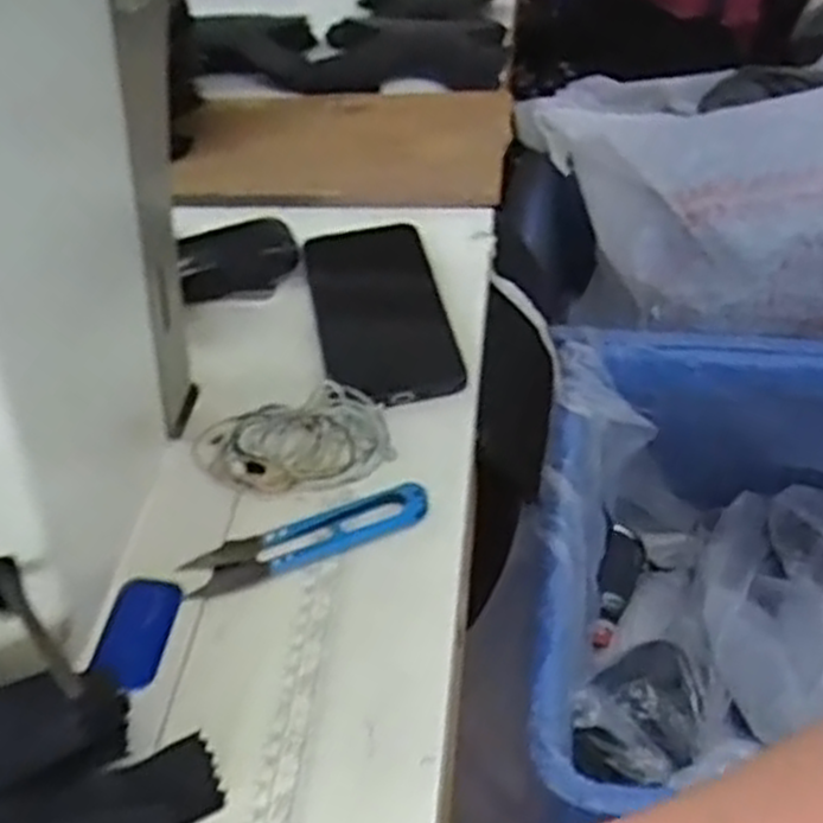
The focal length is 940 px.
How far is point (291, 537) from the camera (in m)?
0.441
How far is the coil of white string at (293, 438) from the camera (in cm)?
48.8
